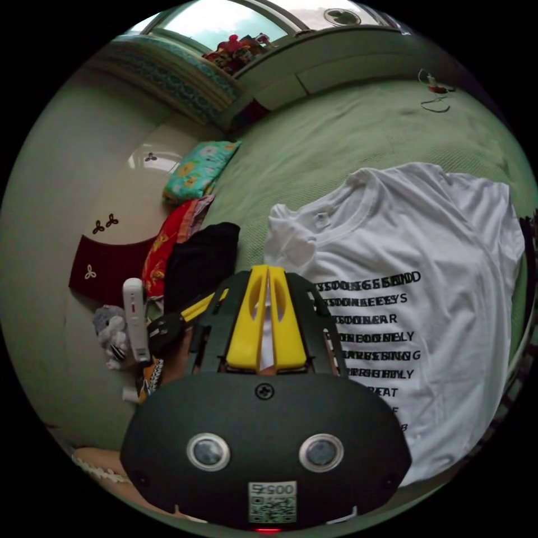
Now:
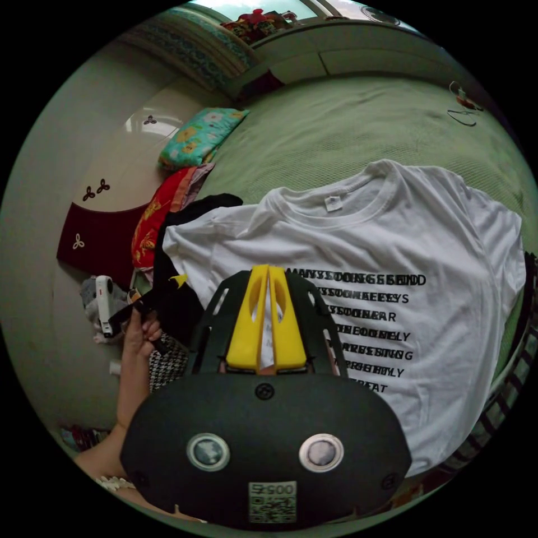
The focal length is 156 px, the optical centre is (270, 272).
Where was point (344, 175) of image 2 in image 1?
[328, 191]
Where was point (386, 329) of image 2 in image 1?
[389, 331]
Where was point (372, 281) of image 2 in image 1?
[368, 287]
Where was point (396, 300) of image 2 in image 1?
[394, 301]
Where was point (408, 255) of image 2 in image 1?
[398, 255]
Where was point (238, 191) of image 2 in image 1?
[237, 220]
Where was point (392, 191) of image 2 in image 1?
[373, 197]
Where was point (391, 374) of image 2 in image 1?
[401, 376]
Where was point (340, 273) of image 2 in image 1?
[337, 282]
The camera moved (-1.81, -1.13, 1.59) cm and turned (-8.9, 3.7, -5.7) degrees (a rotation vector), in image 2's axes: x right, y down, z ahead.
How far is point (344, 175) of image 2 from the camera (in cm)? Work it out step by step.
Same point in image 1: (328, 191)
Lens distortion: too large to triangulate
Estimated depth ≈ 25.8 cm
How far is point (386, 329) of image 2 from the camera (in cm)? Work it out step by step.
Same point in image 1: (389, 331)
Lens distortion: too large to triangulate
Estimated depth ≈ 17.4 cm
